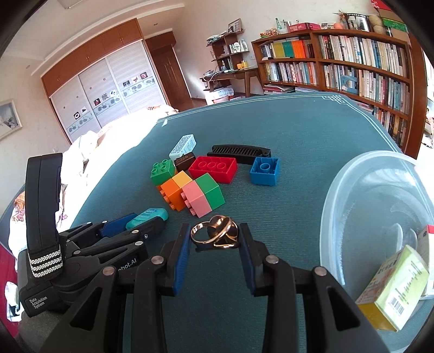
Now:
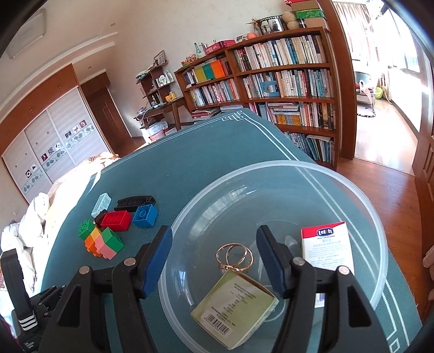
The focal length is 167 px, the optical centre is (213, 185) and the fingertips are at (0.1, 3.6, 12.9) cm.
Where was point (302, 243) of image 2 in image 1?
[427, 236]
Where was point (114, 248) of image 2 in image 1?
[211, 203]
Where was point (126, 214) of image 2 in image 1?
[234, 163]
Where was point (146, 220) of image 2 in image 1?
[273, 175]
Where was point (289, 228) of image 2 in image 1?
[410, 222]
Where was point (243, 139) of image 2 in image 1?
[355, 124]
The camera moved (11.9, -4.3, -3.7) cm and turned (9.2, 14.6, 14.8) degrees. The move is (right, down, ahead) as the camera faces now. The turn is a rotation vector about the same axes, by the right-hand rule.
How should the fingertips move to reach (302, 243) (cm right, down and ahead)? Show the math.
Match in image 1: (427, 236)
Lens distortion: too large to triangulate
Depth ≈ 12.5 cm
Right of the camera ≈ 7.7 cm
Down from the camera ≈ 5.0 cm
Offset = (right, down, depth) − fingertips = (7.7, 5.0, 12.5) − (0.1, 3.6, 12.9) = (7.6, 1.4, -0.4) cm
Between the fingers? no
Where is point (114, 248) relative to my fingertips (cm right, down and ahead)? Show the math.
Match in image 1: (211, 203)
Lens distortion: too large to triangulate
Depth ≈ 21.9 cm
Right of the camera ≈ -16.0 cm
Down from the camera ≈ 10.1 cm
Offset = (right, down, depth) − fingertips = (-16.0, 10.1, 21.9) − (0.1, 3.6, 12.9) = (-16.1, 6.5, 9.0) cm
Between the fingers? no
